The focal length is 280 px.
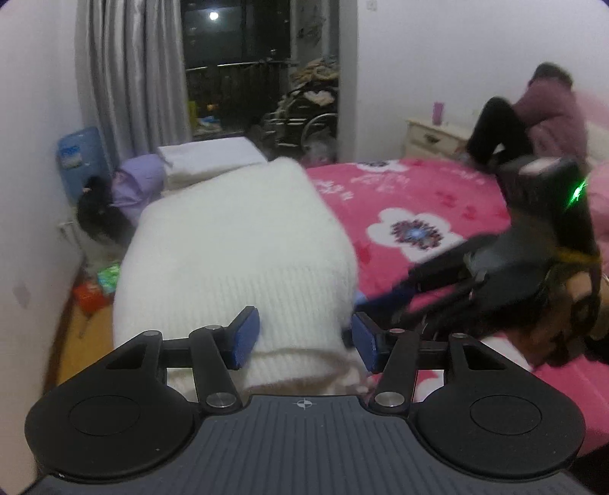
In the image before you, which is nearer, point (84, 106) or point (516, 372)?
point (516, 372)

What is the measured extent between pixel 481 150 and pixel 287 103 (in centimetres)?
162.7

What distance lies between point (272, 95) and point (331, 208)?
282.5 centimetres

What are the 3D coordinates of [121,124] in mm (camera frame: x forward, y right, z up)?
(1220, -1027, 707)

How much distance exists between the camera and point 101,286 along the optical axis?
103.6cm

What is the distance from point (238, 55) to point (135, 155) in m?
2.081

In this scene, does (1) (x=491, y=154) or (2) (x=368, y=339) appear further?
(1) (x=491, y=154)

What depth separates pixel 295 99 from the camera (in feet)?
6.784

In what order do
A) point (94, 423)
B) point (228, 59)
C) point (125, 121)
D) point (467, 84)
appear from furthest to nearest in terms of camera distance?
point (228, 59) → point (467, 84) → point (125, 121) → point (94, 423)

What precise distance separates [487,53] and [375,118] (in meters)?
1.015

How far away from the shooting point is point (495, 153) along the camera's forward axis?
3.513 ft

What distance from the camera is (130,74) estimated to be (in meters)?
1.091

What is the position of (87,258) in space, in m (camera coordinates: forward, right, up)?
(1.225, -1.202, -0.031)

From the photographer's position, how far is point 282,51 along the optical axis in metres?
2.749

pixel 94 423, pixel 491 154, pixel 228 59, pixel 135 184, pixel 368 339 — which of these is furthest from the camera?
pixel 228 59

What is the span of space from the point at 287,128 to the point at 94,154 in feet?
5.020

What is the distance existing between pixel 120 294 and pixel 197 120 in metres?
2.285

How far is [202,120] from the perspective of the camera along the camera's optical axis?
81.21 inches

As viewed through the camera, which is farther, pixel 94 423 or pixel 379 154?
pixel 379 154

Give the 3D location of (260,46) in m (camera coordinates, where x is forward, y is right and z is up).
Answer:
(2.635, -0.538, 2.361)

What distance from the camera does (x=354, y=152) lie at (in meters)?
1.977

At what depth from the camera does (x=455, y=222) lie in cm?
68.5

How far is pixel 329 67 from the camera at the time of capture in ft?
6.235
